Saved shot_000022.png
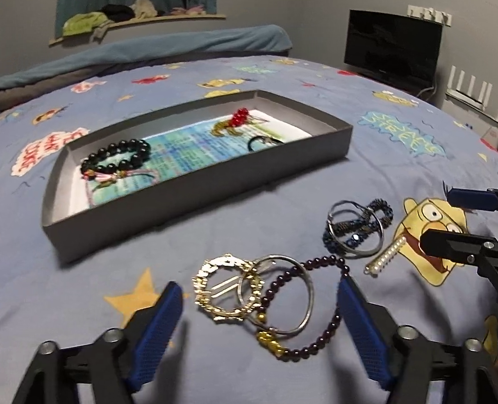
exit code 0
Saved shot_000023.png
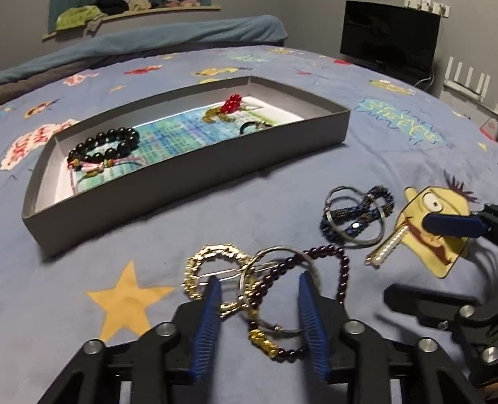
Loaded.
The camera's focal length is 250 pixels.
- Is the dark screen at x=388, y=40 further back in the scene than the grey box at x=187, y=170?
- Yes
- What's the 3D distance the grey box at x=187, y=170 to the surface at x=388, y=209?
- 15.3 cm
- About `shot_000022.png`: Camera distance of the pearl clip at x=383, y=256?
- 16.0 cm
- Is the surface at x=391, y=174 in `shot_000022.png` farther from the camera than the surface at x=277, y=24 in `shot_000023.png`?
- No
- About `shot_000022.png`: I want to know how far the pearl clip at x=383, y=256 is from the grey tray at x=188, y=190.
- 14.9 cm
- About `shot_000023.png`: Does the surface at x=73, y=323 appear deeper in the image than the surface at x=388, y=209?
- No
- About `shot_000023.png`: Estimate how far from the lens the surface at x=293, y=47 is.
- 210.5 cm
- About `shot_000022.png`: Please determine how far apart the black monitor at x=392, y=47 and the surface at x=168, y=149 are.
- 161.7 cm
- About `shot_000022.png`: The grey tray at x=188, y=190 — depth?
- 17.6 cm
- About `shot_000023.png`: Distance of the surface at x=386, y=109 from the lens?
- 37.5 cm
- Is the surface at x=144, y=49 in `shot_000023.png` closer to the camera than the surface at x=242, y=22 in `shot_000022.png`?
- Yes
